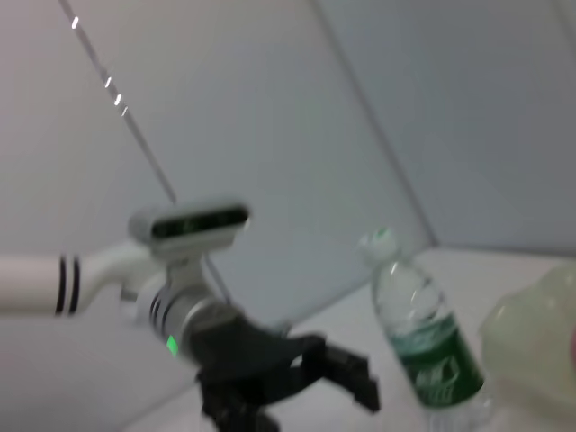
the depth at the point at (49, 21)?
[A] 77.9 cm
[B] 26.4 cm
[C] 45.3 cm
[A] 77.9 cm
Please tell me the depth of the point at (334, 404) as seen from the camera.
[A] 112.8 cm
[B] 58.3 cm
[B] 58.3 cm
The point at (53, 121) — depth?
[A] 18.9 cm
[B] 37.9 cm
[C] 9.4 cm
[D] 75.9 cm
[D] 75.9 cm
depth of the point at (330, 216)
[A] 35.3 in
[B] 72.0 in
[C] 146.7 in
[A] 35.3 in
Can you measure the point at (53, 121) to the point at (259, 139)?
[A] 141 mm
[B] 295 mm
[B] 295 mm
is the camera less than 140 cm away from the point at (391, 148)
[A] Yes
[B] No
[A] Yes
